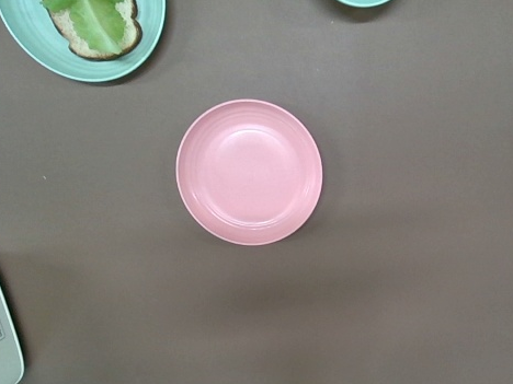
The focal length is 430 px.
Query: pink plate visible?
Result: yes
